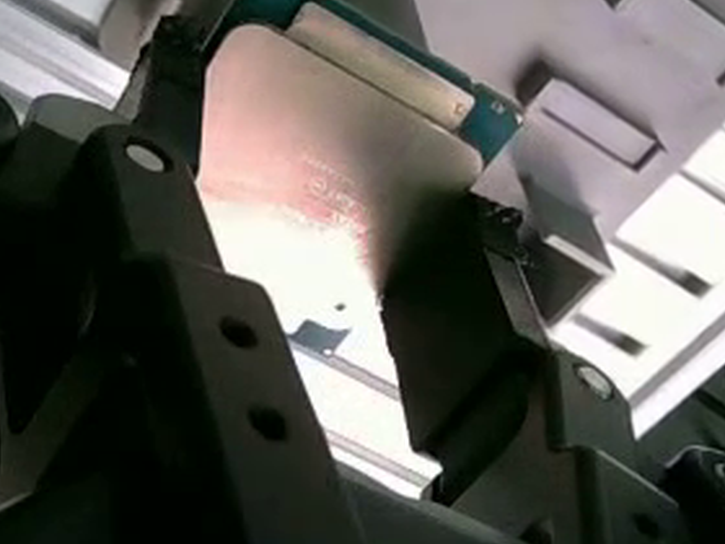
which one closer to camera, the point at (37, 182) or the point at (542, 50)? The point at (37, 182).
What's the depth to the point at (299, 392)? 3.3 inches.
Give the depth of the point at (604, 242) relative to the camera. 16.3 inches.
Calculate the distance from the point at (299, 392) to the point at (37, 182). 1.5 inches.
Which is nearest the camera out of the point at (713, 467) and the point at (653, 325)? The point at (713, 467).
From the point at (653, 325), how far is the point at (604, 242)? 3.1 inches.
The point at (327, 534) — depth? 2.8 inches.
